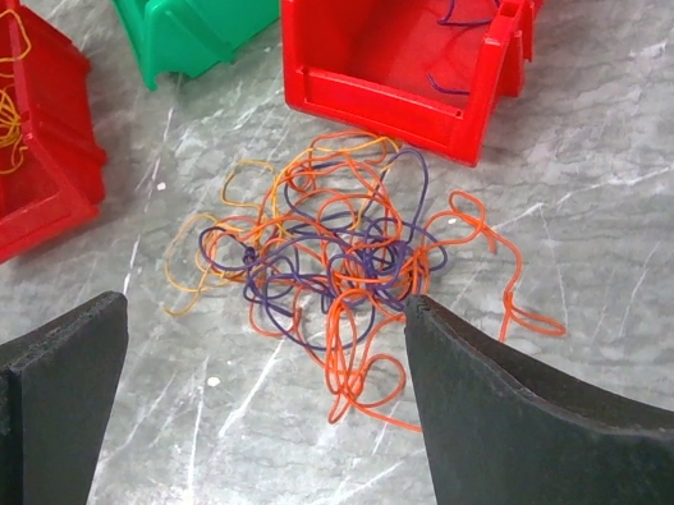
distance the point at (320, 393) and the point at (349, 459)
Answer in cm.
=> about 3.8 cm
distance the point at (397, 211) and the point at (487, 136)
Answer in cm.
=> about 6.6 cm
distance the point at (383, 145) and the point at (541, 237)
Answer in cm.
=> about 10.4 cm
